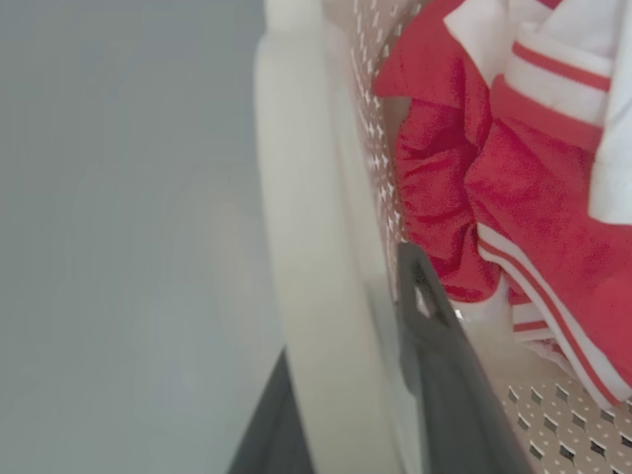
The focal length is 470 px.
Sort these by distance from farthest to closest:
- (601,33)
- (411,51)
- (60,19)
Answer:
(60,19)
(411,51)
(601,33)

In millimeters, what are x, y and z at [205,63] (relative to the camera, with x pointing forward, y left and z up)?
(213, 50, 78)

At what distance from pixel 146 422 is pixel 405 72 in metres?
0.212

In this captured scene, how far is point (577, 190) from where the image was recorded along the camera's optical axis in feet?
0.426

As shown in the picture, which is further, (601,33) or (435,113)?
(435,113)

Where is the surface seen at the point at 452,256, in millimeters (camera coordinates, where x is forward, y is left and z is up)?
(175, -51, -7)

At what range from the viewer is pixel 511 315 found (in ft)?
0.653

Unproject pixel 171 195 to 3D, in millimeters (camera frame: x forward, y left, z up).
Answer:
(229, 67, 20)

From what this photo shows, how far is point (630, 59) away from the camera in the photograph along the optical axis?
10.4 centimetres

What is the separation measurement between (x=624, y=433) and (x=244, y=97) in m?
0.208

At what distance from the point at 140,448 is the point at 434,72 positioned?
0.757 feet

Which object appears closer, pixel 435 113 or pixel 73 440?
pixel 435 113

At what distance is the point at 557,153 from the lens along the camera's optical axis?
0.130 metres

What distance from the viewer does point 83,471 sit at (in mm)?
264

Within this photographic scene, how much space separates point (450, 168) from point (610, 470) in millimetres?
120

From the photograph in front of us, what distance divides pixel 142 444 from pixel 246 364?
2.66 inches

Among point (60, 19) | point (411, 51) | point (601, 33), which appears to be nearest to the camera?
point (601, 33)

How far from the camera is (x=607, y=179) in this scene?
0.382ft

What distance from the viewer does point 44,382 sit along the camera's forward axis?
0.257m

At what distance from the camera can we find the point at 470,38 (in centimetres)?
14.1

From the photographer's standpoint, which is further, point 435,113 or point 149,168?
point 149,168

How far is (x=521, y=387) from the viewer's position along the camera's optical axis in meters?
0.204

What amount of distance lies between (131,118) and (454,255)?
157mm
